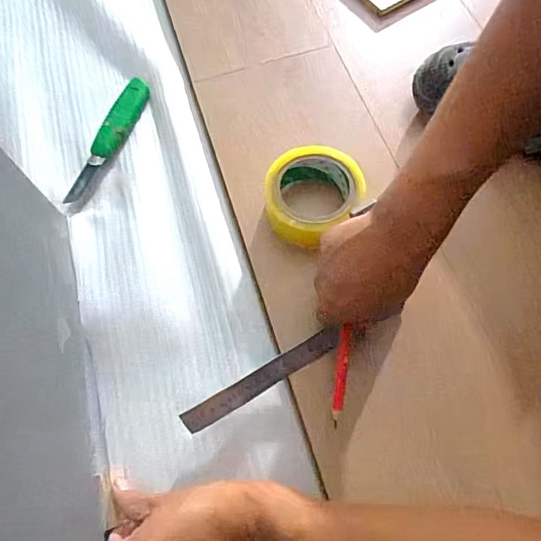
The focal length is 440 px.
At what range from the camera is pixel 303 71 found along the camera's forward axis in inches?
23.26

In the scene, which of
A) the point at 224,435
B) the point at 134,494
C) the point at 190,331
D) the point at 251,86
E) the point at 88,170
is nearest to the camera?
the point at 134,494

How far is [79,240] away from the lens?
1.651 feet

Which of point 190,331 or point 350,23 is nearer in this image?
point 190,331

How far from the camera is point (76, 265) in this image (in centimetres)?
49.1

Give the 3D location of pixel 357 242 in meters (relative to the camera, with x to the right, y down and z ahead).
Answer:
(0.069, -0.022, 0.351)

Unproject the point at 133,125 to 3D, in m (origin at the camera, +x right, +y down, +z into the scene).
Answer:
(-0.174, -0.184, 0.557)

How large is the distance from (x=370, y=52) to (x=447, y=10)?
128 millimetres

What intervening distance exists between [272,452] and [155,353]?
15.6cm

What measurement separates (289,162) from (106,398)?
1.016 ft

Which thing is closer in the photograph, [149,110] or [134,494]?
[134,494]

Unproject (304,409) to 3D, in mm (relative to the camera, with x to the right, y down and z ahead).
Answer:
(34, 138, 433)

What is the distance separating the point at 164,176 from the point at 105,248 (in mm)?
112

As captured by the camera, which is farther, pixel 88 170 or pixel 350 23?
pixel 350 23

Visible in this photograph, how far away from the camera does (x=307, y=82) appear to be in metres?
0.593

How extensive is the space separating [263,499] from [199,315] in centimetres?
20.5

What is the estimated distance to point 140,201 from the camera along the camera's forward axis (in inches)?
20.73

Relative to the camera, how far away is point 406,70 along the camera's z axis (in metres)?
0.606

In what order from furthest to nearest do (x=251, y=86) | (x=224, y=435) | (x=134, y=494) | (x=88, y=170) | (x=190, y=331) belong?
1. (x=251, y=86)
2. (x=88, y=170)
3. (x=190, y=331)
4. (x=224, y=435)
5. (x=134, y=494)

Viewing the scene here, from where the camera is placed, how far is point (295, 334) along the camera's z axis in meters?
0.477

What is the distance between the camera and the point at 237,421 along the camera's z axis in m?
0.429

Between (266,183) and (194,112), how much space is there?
19.1 centimetres

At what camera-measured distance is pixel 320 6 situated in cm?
58.8
